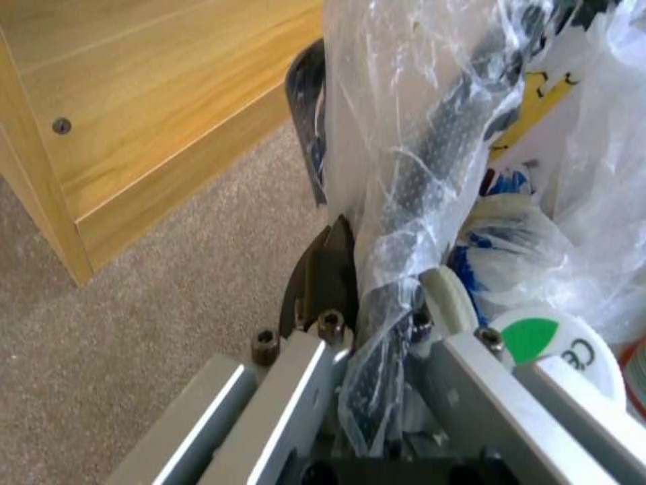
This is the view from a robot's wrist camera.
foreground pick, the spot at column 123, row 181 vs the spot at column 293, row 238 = The spot at column 123, row 181
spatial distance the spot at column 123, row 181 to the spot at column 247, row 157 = 0.195 m
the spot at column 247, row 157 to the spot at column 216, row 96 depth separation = 0.096 m
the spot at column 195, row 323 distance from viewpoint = 0.376 m
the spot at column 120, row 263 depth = 0.366 m
